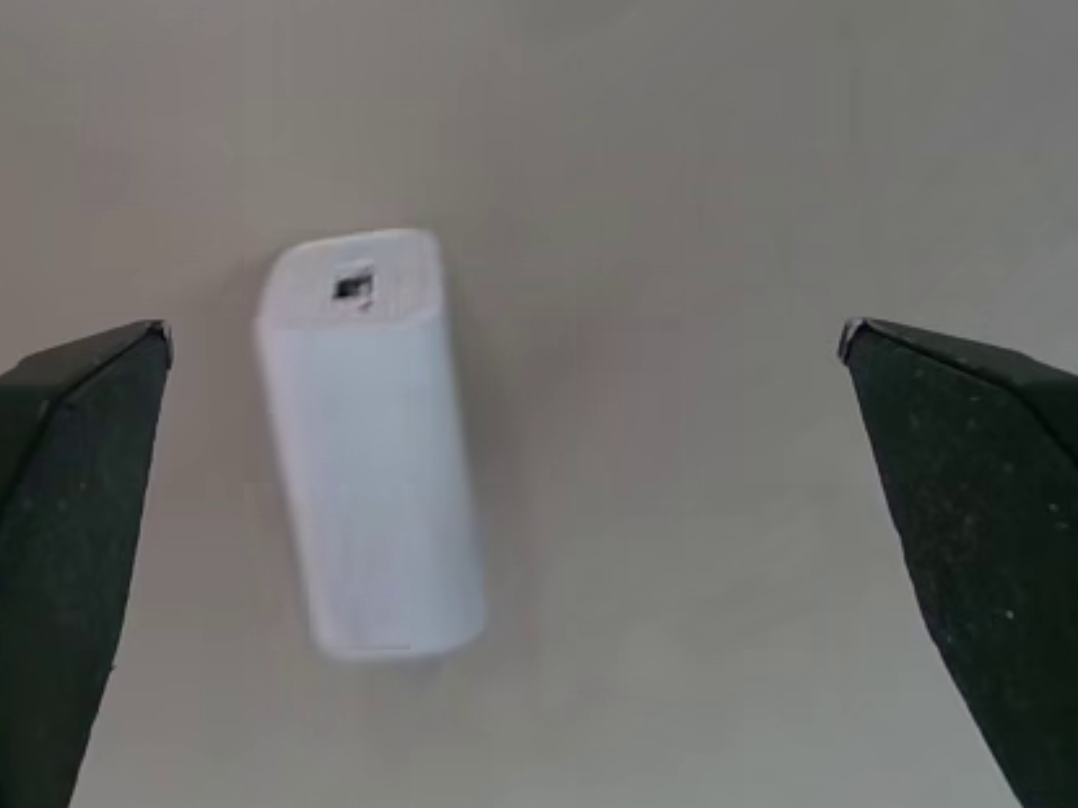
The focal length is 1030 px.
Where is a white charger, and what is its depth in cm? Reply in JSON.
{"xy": [349, 328], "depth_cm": 11.1}
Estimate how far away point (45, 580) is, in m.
0.07
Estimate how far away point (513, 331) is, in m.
0.13
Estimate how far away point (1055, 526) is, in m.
0.07
